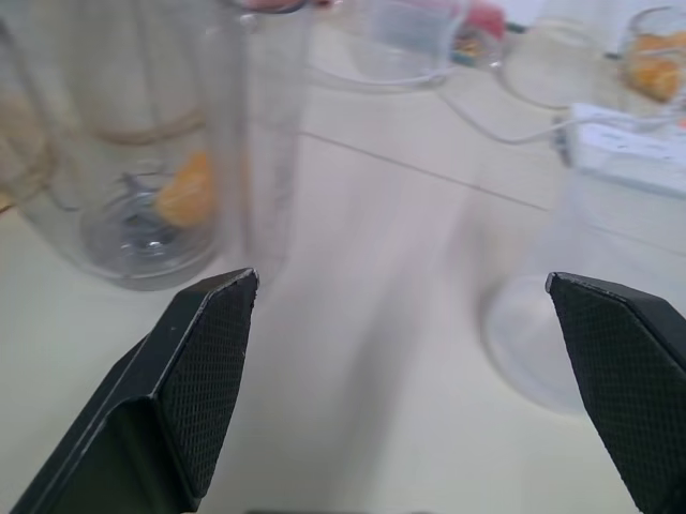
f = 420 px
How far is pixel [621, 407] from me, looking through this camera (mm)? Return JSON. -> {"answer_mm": 73}
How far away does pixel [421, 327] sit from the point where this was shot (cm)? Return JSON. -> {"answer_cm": 25.4}
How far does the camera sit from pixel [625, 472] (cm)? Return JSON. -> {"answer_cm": 7.2}
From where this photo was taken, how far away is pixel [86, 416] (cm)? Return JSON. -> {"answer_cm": 5.5}
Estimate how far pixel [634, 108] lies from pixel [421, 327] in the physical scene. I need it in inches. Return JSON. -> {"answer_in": 16.5}
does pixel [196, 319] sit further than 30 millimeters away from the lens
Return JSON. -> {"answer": true}
